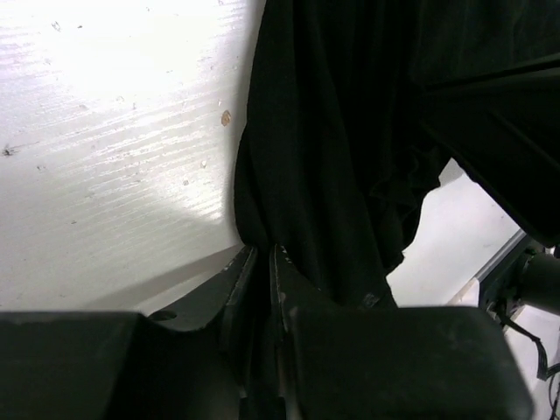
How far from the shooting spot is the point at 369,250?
170mm

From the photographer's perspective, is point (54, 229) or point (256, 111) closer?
point (54, 229)

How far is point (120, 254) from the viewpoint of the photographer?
121 millimetres

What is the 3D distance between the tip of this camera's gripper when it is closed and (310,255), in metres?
0.022

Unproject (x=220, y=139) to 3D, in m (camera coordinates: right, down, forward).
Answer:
(-0.021, -0.030, 0.135)

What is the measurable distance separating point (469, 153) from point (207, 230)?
11.6cm

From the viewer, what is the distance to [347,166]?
15.6 cm

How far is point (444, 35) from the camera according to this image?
172 mm

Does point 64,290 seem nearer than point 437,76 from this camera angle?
Yes

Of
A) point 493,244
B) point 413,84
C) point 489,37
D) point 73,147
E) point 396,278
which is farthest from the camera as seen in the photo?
point 493,244

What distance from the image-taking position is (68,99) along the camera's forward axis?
101mm

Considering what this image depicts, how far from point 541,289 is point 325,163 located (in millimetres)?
354

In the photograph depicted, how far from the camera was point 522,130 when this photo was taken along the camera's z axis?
126 millimetres

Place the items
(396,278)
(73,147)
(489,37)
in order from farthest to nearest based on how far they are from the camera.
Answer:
(396,278)
(489,37)
(73,147)

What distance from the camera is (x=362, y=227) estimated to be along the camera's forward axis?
0.547 ft

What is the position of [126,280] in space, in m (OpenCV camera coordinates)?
(-0.054, 0.024, 0.124)

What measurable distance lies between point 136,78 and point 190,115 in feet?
0.071

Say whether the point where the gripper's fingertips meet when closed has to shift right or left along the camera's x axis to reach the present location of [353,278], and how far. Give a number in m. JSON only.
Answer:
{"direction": "right", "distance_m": 0.044}

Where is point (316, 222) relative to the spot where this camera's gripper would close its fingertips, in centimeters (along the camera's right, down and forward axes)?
(2.5, -1.3, 1.1)

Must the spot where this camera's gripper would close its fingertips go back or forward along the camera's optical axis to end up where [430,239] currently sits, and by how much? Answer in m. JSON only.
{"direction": "forward", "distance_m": 0.114}

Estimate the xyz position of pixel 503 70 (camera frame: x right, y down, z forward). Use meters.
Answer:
(0.090, -0.056, 0.132)

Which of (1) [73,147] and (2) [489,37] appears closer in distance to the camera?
(1) [73,147]

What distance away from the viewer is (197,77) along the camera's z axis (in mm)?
123

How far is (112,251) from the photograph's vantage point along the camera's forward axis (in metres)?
0.119

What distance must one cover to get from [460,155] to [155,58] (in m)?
0.128

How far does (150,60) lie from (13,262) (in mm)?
76
